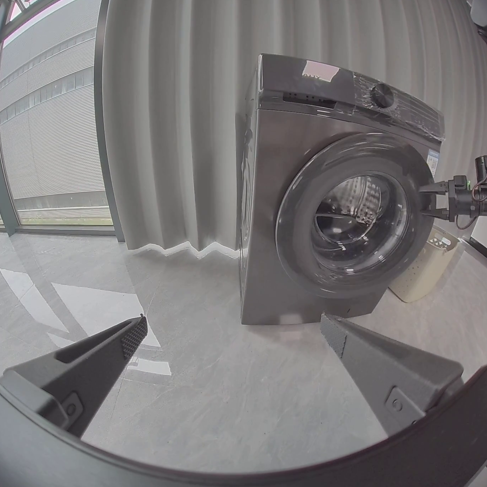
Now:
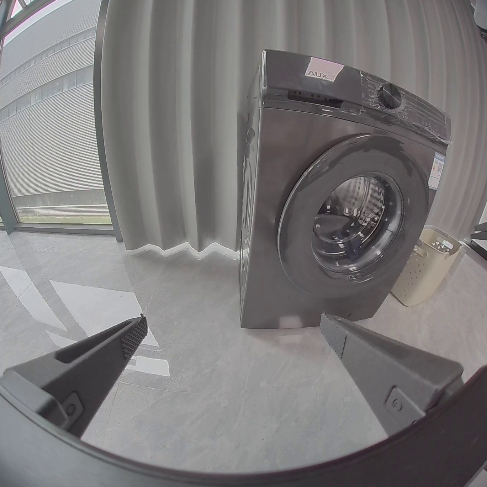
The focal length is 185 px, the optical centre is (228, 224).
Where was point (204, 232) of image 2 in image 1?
[204, 231]
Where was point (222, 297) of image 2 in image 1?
[223, 295]
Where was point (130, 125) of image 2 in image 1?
[130, 127]
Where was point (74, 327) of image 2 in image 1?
[75, 327]
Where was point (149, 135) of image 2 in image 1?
[149, 136]
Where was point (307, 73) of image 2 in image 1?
[302, 76]
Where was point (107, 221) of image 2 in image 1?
[108, 222]
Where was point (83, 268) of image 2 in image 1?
[85, 269]
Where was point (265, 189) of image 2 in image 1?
[263, 187]
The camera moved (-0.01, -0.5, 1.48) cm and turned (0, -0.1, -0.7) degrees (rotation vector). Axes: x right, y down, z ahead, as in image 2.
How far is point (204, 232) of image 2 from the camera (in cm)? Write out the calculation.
Same point in image 1: (204, 231)
Lens distortion: small
With the camera's turn undone = (204, 231) rotated by (0, 0.1, 0.7) degrees = (204, 231)
Parallax in y = 231 - 232 = -1 px, too small to triangulate
Depth by eye ~ 105.1 cm
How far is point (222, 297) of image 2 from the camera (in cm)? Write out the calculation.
Same point in image 1: (223, 295)
Lens distortion: small
With the camera's turn undone = (223, 295) rotated by (0, 0.1, 0.7) degrees = (222, 295)
Parallax in y = 295 - 297 = -2 px, too small to triangulate
Depth by eye ~ 80.3 cm
